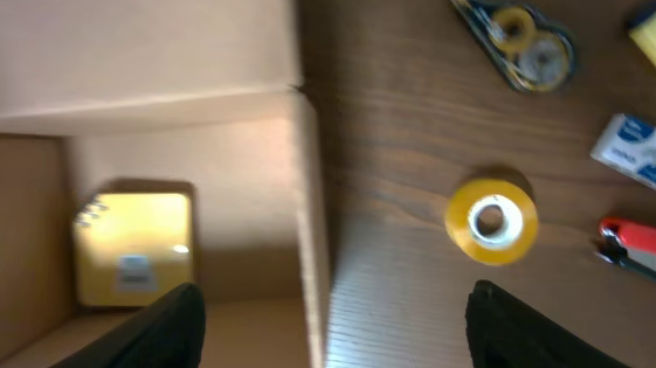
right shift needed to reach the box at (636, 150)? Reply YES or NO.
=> YES
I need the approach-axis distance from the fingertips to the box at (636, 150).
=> 157 millimeters
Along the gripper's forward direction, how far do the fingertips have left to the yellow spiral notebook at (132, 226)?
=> 151 millimeters
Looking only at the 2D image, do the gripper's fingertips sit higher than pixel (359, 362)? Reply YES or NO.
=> YES
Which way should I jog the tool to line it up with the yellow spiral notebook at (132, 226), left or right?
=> left
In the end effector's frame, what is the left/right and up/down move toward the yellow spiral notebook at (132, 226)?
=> 139 millimeters left, 72 millimeters down
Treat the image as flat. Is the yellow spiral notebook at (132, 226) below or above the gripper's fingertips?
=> above
